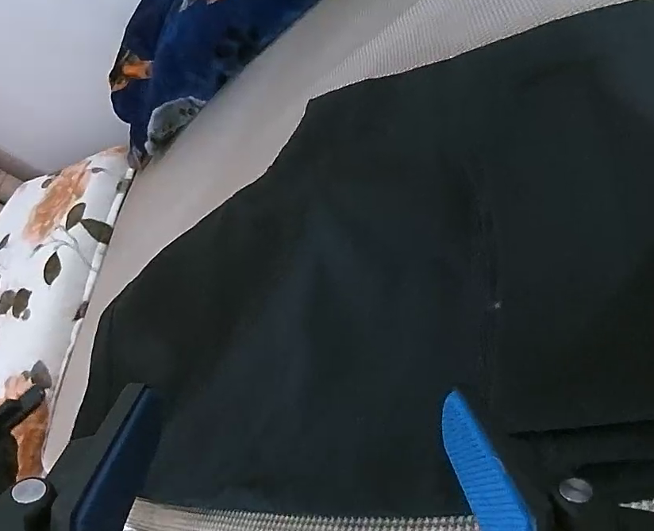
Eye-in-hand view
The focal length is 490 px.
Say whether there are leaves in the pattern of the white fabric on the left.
Yes, there are.
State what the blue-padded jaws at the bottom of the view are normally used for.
Gripping and holding objects
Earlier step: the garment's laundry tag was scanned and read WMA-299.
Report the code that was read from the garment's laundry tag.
WMA-299
How far is it from the pants at (578, 216) over to point (277, 419)? Answer in centimetres.
15.0 centimeters
What is the depth value of point (284, 273)? Answer in centimetres.
25.5 centimeters
Now determine: point (76, 469) or the floral pillow at (24, 296), which is farther from the camera?
the floral pillow at (24, 296)
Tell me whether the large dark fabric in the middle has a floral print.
No, it's plain.
Depth difference? point (277, 419) vs. the pants at (578, 216). Answer in centimetres.
6.8 centimeters
